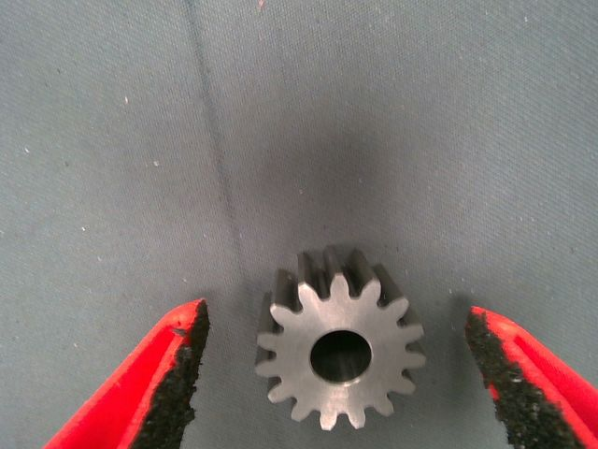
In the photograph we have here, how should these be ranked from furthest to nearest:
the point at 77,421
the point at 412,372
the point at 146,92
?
the point at 412,372 → the point at 146,92 → the point at 77,421

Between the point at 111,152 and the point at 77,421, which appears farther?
the point at 111,152

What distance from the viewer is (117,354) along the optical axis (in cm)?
11.6

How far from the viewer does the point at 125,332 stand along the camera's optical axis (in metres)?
0.115

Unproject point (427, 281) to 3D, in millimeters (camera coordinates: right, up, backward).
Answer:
(38, -16, -115)

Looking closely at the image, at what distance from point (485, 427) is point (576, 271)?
0.204 ft

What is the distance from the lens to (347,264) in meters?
0.110

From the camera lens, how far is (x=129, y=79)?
9.6 cm

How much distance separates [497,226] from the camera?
111mm

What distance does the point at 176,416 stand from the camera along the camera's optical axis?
7.1cm

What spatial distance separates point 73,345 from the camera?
11.6cm

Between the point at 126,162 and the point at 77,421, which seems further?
the point at 126,162

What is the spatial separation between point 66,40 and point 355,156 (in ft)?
0.268

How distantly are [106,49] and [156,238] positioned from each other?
52mm

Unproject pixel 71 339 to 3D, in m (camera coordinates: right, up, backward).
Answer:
(-0.075, -0.035, -0.115)

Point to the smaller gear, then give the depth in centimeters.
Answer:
(339,350), 10.2 centimeters

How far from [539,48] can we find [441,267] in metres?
0.067

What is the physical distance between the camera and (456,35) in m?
0.097
